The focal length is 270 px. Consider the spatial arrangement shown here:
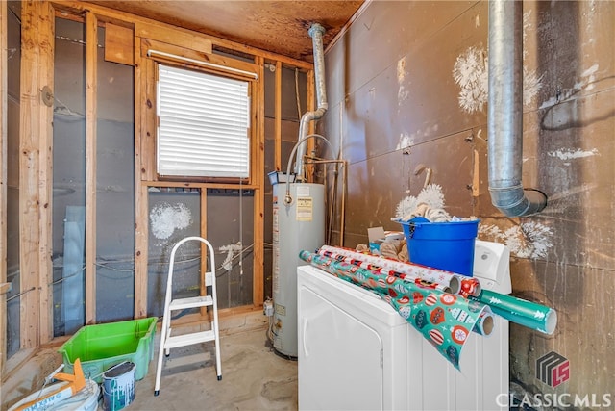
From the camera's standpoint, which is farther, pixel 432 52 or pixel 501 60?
pixel 432 52

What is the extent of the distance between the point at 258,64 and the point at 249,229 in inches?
61.2

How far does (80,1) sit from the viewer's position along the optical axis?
6.48 ft

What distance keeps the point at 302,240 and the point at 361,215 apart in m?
0.49

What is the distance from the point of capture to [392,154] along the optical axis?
5.57 ft

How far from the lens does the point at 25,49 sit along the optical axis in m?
1.83

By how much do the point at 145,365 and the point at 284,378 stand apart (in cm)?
92

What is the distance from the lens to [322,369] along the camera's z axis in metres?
1.05

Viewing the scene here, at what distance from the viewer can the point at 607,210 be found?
809 mm

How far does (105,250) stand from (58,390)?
3.34ft

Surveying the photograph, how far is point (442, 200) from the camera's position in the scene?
4.42ft

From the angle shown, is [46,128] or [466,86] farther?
[46,128]

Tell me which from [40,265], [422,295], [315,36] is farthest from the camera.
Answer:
[315,36]

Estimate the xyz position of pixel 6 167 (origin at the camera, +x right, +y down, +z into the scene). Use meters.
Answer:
(-1.78, -0.22, 1.58)

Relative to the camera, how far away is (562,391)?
926 millimetres

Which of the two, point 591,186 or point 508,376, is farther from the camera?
point 508,376

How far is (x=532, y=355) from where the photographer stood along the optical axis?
101cm

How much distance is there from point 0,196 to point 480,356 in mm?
2441

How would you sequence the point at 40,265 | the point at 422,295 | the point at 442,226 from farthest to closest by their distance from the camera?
the point at 40,265, the point at 442,226, the point at 422,295

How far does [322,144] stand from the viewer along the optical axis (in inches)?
102

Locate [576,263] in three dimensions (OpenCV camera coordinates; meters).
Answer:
(0.88, 0.19, 0.88)

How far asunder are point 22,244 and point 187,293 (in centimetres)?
113

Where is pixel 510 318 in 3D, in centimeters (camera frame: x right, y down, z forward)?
(54, 30, 71)
